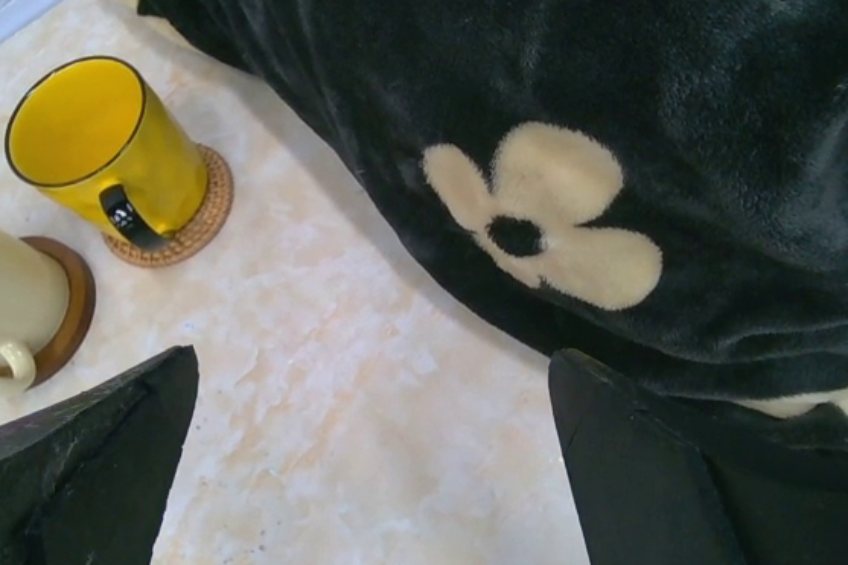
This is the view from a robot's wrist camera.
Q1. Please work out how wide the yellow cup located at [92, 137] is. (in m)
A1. I'd put it at 0.080 meters.

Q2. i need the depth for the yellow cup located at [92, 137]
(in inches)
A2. Its depth is about 15.2 inches.

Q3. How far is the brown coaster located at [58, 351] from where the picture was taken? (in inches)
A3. The depth is 14.9 inches.

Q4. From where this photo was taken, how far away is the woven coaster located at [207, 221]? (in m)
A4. Approximately 0.394 meters.

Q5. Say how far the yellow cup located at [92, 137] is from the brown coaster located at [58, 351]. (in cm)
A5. Approximately 13.9 centimeters.

